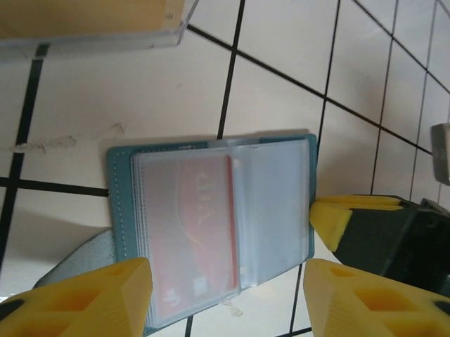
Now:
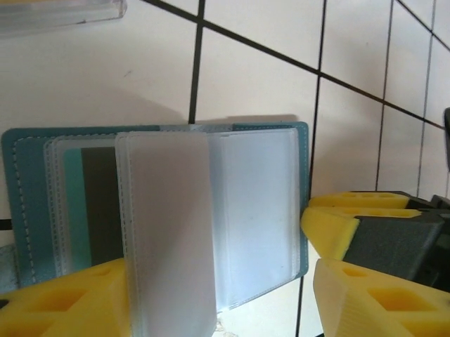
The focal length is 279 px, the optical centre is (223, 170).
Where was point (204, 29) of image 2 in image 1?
[237, 57]
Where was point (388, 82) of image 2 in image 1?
[385, 110]
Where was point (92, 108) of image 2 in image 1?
[150, 111]
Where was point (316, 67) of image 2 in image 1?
[323, 93]
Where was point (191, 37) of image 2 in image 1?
[226, 63]
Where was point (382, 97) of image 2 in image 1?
[379, 123]
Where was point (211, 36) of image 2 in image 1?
[242, 63]
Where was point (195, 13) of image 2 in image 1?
[231, 44]
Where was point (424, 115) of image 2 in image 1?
[417, 142]
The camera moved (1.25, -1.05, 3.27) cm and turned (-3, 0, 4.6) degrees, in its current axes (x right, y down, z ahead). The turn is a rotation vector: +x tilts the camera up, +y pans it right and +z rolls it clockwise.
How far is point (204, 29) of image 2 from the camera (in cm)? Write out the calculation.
Same point in image 1: (237, 57)
Lens distortion: small
With the camera's turn undone = (237, 57) rotated by (3, 0, -4.6) degrees = (227, 39)
Disparity in x = 227 - 204 = 23 px
Pixels from centre = 227 - 223 = 4 px
Depth = (focal length · move right - pixels from centre · move ahead) / disparity = (279 · 1.25 - 4 · 3.27) / 23 = (348.75 - 13.08) / 23 = 335.67 / 23 = 14.6 cm
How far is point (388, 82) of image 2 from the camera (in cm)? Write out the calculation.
Same point in image 1: (385, 110)
Lens distortion: small
With the camera's turn undone = (385, 110) rotated by (3, 0, -4.6) degrees = (381, 81)
Disparity in x = 381 - 388 = -7 px, too small to triangulate
Depth by eye ≈ 25.9 cm
